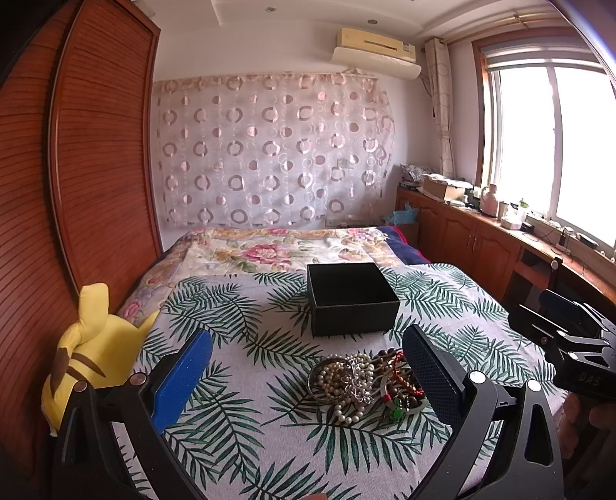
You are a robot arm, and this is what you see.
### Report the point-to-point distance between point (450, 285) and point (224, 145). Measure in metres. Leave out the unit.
2.06

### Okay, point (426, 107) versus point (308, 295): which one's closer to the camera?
point (308, 295)

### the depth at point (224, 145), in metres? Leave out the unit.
1.84

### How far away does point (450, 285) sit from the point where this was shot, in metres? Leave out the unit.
0.46

